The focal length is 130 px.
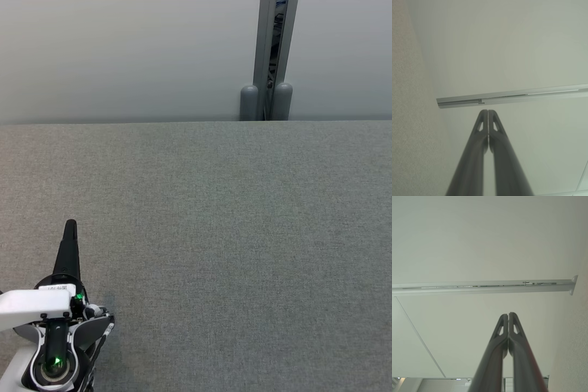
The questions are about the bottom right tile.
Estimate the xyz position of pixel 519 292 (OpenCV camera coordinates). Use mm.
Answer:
(161, -8, 723)

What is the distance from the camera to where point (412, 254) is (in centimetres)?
70.4

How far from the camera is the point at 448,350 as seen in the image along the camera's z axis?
1.079 meters

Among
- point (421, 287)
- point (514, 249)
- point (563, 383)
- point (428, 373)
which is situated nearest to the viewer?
point (563, 383)

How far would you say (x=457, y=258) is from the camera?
68.2cm

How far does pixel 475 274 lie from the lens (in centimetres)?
71.5

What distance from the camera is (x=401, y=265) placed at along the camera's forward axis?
0.747m

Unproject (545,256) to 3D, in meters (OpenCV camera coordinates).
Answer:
(0.254, -0.174, 0.605)

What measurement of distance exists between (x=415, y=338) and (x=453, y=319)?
36.8 cm

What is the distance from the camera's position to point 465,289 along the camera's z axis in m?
0.758

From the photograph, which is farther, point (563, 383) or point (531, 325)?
point (531, 325)

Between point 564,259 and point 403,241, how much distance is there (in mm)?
745

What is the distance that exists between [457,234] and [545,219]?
37.3 cm

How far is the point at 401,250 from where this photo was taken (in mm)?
701

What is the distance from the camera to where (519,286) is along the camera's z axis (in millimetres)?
712

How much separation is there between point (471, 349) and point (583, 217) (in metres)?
1.040

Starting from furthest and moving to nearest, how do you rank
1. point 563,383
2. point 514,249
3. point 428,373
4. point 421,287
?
point 428,373 → point 421,287 → point 514,249 → point 563,383

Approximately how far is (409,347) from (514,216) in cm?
116.0

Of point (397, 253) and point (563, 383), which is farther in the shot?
point (397, 253)

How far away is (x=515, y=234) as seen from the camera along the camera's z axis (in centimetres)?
58.2

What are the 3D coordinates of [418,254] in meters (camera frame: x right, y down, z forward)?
(-0.341, -0.187, 0.701)

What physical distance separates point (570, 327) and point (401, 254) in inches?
31.56
